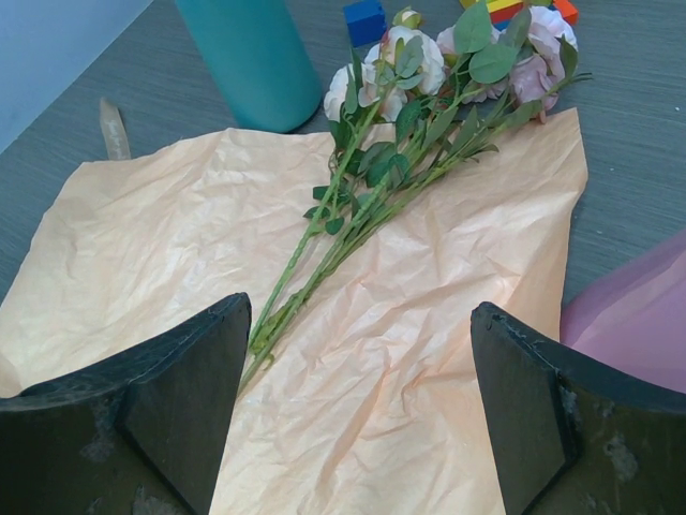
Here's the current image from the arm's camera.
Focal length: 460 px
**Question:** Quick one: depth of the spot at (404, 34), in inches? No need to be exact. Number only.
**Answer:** 17

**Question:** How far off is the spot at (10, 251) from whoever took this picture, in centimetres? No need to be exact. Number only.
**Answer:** 51

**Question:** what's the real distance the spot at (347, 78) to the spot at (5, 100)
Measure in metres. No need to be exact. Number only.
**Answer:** 0.51

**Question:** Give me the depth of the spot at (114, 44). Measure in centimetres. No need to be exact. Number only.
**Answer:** 68

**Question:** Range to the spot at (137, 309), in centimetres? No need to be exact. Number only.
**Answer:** 43

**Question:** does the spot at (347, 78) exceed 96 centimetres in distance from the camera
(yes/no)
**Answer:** no

